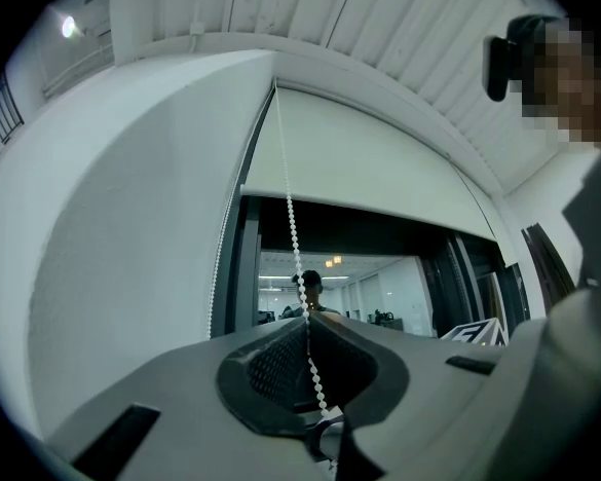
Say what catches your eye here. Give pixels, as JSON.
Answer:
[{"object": "bead chain", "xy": [293, 232]}, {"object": "roller blind", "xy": [367, 154]}]

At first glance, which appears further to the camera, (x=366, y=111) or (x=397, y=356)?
(x=366, y=111)

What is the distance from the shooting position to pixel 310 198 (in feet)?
1.035

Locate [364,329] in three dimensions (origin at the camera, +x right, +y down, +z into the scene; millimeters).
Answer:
(34, 48, 73)

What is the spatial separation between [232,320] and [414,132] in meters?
1.463

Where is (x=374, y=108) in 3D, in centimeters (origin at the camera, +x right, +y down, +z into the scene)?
(46.1, -83.3, 74.1)

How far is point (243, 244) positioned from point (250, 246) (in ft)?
0.044

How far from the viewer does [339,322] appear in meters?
0.085

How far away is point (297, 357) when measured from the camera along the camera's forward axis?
0.083 meters

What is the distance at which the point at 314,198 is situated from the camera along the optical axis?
317 mm

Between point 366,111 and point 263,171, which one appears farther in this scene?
point 366,111

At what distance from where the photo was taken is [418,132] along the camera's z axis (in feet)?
2.750

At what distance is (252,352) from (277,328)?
0.091 ft

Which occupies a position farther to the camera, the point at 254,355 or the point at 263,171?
the point at 263,171

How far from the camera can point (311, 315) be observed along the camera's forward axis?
0.100m

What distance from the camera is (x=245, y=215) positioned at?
13.15 inches

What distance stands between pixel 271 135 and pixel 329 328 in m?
0.480

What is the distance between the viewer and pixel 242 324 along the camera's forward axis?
24.4 cm
